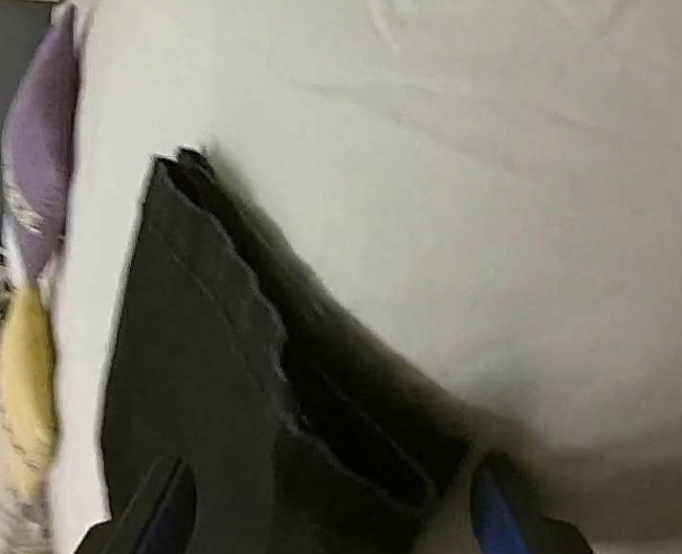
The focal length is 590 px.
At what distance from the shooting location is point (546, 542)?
82 mm

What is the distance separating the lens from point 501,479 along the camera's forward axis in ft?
0.336

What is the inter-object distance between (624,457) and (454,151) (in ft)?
0.287

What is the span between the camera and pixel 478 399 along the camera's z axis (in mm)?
137

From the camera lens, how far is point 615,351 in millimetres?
106

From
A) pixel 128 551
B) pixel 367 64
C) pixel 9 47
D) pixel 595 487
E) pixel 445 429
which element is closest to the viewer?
pixel 128 551

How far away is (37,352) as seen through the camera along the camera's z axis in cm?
99.4

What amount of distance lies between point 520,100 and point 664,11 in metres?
0.043

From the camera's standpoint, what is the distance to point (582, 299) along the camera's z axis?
114mm

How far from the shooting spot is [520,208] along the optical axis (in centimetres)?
13.0

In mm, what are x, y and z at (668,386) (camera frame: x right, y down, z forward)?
(61, 20, 96)

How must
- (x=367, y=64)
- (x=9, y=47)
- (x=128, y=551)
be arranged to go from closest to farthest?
(x=128, y=551) → (x=367, y=64) → (x=9, y=47)

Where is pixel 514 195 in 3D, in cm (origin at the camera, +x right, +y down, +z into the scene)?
(4.0, -1.9, 13.2)

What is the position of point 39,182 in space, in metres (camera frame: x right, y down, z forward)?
(-0.479, -0.156, 0.841)

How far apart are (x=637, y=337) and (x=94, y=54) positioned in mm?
869

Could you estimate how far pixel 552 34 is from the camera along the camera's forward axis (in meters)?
0.124

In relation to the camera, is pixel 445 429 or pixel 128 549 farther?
pixel 445 429

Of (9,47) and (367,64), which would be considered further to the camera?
(9,47)

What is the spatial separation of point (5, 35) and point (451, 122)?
1.876m

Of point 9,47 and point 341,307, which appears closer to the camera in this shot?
point 341,307

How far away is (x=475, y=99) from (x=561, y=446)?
0.287 ft

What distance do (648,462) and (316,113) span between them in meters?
0.165

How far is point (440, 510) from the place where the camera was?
134mm
